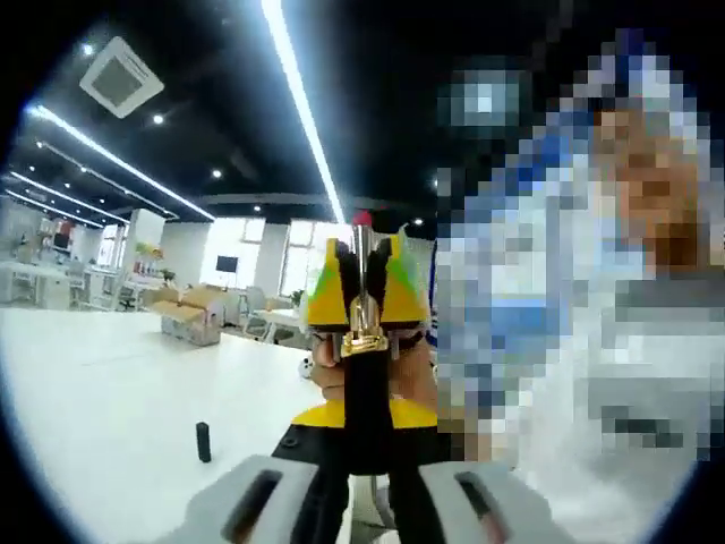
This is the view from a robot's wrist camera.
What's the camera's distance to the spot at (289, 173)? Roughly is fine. 348 cm
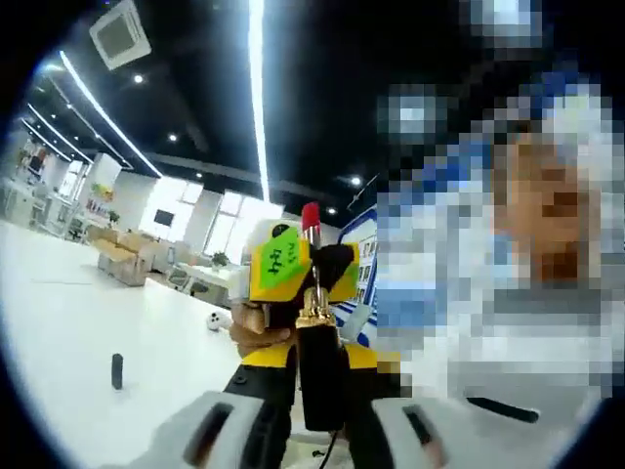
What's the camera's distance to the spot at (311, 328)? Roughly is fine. 10 cm
